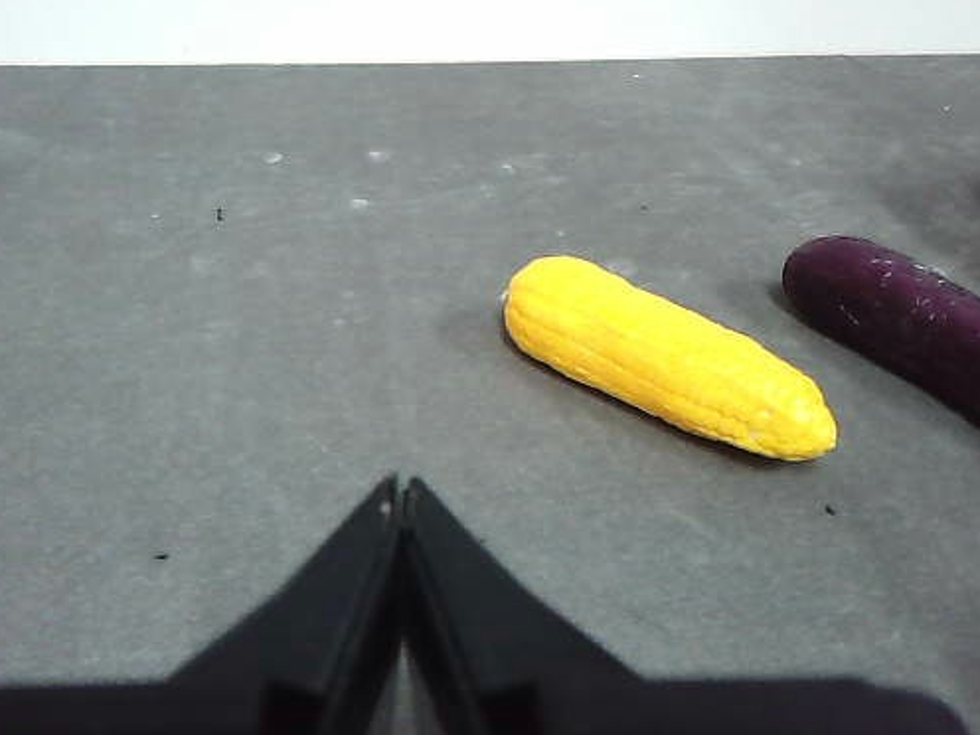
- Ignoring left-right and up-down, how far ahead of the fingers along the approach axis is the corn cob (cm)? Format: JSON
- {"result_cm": 18.5}
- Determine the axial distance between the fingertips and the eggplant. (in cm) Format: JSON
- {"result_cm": 22.1}
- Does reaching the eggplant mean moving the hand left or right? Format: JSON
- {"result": "right"}
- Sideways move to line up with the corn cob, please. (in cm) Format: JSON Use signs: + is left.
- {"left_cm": -9.6}
